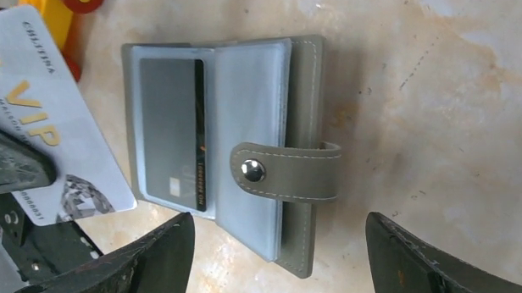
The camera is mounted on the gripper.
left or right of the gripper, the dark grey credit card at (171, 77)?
Looks like left.
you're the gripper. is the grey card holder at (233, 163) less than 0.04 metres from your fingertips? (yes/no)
Yes
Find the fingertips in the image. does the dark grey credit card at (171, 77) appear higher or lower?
The dark grey credit card at (171, 77) is higher in the image.
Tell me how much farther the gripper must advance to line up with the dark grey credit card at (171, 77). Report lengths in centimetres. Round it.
Close to 9 centimetres.
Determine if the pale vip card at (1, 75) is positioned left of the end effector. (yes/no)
Yes
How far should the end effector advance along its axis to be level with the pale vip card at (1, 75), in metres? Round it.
Approximately 0.03 metres.
